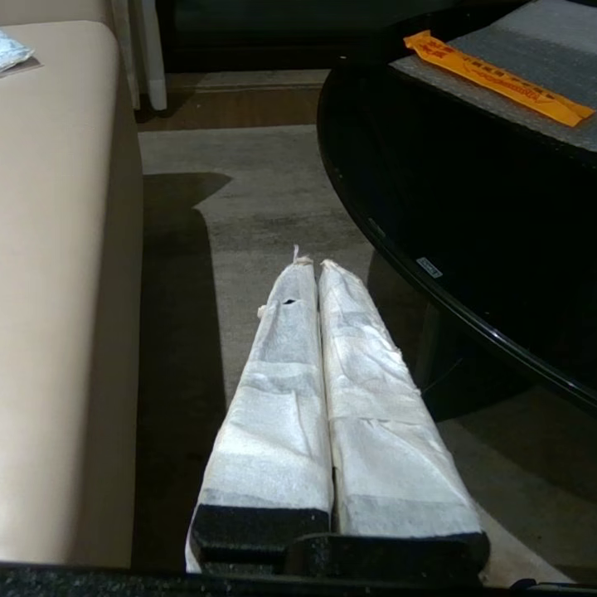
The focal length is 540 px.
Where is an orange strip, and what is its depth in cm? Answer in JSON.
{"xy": [497, 76], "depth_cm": 68.4}
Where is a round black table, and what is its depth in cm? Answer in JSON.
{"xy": [480, 331], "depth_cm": 41.6}
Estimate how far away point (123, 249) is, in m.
0.625
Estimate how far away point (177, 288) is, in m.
1.037
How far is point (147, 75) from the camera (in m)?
1.427
